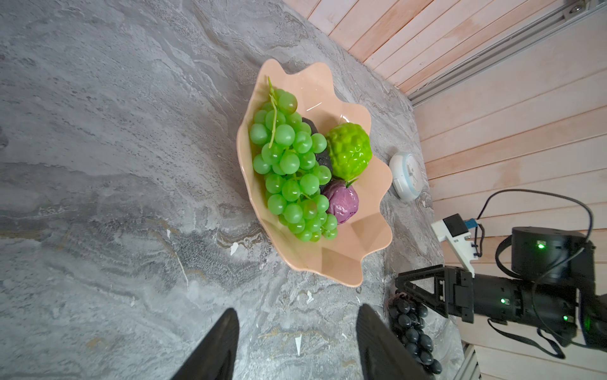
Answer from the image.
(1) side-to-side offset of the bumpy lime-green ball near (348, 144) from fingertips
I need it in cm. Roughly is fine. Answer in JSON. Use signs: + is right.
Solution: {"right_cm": 6}
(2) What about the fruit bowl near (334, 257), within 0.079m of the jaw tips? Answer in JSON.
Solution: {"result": false}
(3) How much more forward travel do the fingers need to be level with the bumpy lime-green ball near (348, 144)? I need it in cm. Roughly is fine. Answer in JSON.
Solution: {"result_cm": 19}
